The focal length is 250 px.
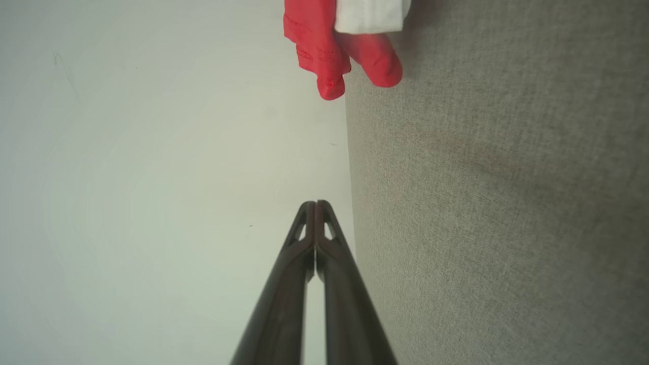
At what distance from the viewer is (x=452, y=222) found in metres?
0.15

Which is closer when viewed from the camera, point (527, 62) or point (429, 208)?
point (527, 62)

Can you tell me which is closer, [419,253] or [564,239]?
[564,239]

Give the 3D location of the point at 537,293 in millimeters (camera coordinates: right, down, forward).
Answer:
(91, 39, 104)

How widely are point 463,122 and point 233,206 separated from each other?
0.55 meters

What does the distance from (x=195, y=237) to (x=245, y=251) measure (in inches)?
4.80

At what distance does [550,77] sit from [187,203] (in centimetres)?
62.8

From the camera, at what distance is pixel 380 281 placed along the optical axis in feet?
0.97

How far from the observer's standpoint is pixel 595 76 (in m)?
0.07

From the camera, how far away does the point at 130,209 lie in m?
0.53

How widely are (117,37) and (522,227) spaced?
630mm

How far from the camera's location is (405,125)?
0.579ft

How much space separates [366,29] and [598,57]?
0.293 feet

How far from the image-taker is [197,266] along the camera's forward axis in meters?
0.61

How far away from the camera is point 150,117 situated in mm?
486

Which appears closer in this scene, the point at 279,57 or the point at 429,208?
the point at 429,208

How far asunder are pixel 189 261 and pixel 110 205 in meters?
0.21

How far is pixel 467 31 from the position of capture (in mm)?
111

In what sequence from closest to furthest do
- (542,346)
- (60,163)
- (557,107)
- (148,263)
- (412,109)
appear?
(557,107) < (542,346) < (412,109) < (60,163) < (148,263)

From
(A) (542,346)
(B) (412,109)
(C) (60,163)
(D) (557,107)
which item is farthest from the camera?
(C) (60,163)

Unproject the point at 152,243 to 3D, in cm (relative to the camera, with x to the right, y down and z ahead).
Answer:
(-39.9, 9.3, 56.7)

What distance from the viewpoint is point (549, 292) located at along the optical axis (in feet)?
0.33

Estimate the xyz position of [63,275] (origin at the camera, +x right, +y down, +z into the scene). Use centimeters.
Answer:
(-61.2, 16.9, 55.1)
